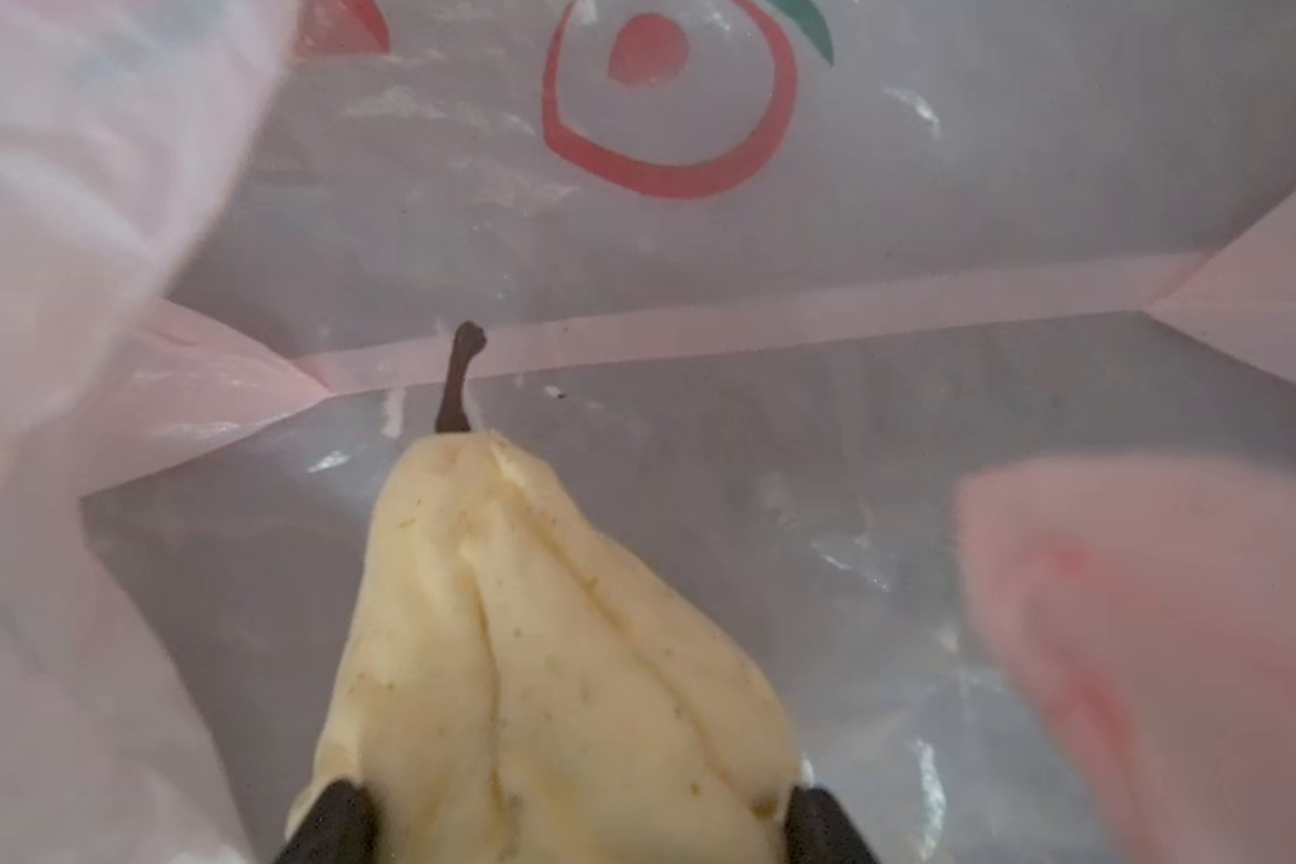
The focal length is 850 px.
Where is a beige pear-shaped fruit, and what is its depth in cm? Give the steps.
Location: (567, 737)
Edge pixels: (314, 764), (798, 764)
Apparent size = 798 - 314 = 484 px
Physical size ≈ 5.1 cm
Distance from the camera = focal length × physical size / apparent size = 850 × 5.1 / 484 = 9.0 cm
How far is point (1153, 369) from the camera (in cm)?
16.0
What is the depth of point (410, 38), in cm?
17.6
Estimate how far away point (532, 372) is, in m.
0.17
